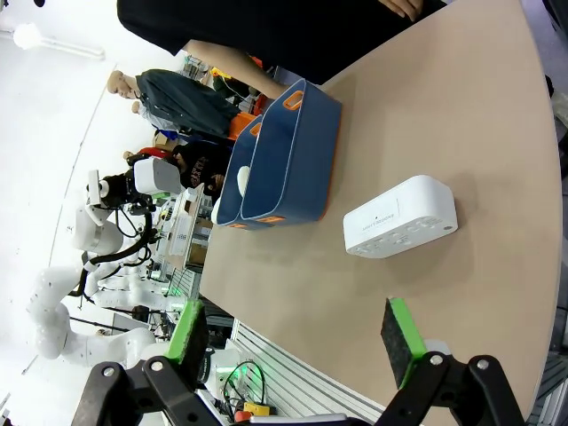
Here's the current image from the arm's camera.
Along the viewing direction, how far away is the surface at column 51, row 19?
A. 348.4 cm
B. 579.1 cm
A
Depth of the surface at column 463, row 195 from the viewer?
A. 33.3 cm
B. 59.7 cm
A
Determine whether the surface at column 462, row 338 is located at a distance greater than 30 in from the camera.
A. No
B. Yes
A
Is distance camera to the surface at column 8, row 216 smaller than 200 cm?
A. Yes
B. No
B
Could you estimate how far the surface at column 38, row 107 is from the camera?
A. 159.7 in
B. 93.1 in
A
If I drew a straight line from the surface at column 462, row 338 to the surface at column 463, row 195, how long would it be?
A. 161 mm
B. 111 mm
A
